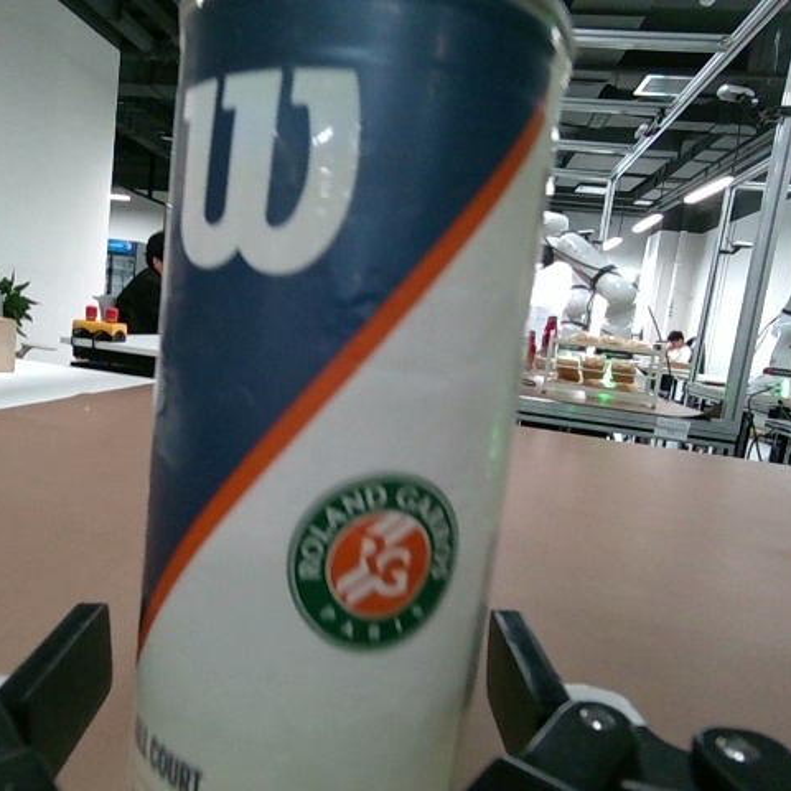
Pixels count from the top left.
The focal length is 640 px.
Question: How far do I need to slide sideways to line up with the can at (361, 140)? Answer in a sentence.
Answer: I'd say 1.3 cm to the right.

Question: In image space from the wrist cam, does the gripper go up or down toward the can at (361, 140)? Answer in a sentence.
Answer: Move up in the image.

